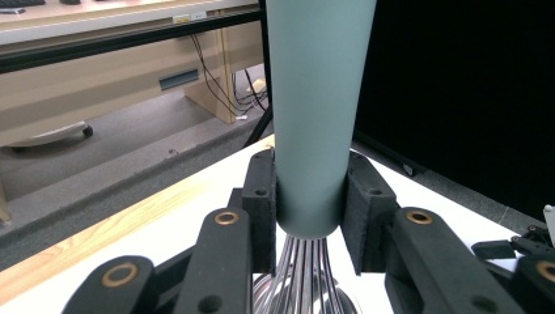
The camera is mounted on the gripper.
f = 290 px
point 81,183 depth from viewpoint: 55.1 inches.
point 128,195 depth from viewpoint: 52.8 inches.
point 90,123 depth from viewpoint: 72.7 inches.
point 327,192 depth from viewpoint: 3.6 inches.
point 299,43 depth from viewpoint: 2.7 inches.
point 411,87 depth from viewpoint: 34.7 inches.
